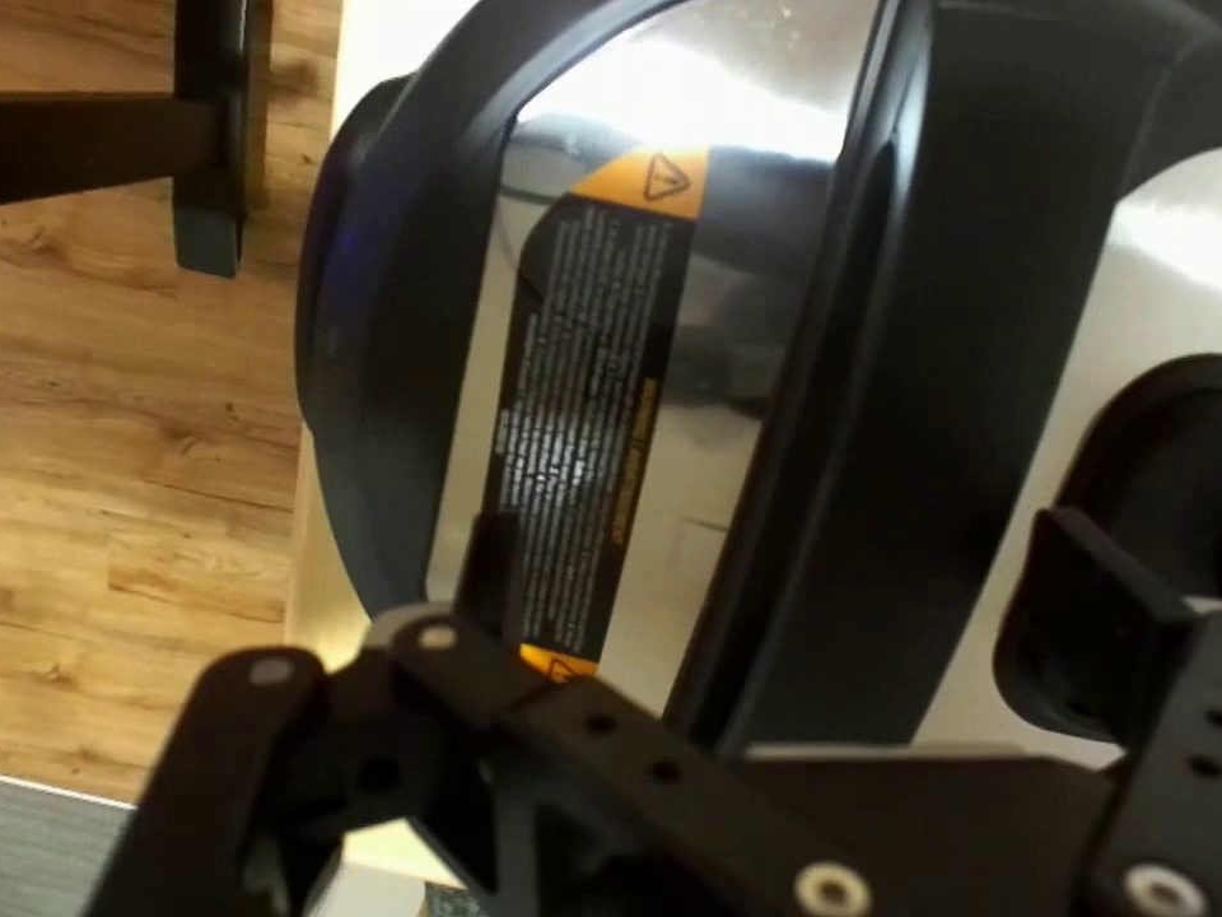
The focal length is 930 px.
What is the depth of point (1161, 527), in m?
0.19
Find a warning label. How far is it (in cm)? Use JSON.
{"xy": [610, 240], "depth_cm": 19.2}
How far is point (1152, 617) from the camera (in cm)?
12.7
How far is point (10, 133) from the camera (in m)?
0.82
